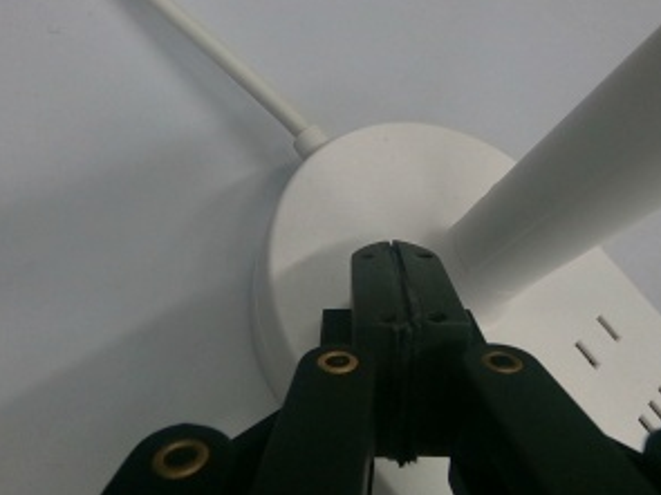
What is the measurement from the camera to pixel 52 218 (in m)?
0.129

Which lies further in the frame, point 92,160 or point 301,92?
point 301,92

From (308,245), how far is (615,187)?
0.211 feet

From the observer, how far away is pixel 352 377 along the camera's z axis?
0.067 metres

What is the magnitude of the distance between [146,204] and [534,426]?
0.383ft

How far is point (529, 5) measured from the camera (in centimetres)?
26.2

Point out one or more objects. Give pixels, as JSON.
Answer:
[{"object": "white cord", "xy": [218, 59]}]

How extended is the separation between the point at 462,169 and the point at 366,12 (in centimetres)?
10.9

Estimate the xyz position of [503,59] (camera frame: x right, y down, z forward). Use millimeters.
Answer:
(83, -90, 230)

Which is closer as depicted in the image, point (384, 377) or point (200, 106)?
point (384, 377)

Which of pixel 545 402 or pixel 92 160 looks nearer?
pixel 545 402

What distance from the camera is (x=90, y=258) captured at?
127 mm

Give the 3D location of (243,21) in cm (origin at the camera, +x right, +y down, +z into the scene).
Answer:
(-3.3, -8.6, 18.6)

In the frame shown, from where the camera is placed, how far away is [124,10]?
169 mm

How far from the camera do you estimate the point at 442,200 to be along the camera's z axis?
13.4cm

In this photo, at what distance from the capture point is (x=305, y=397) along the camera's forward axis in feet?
0.208

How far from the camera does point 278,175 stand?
6.23 inches

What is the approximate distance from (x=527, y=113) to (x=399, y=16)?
7.2 cm
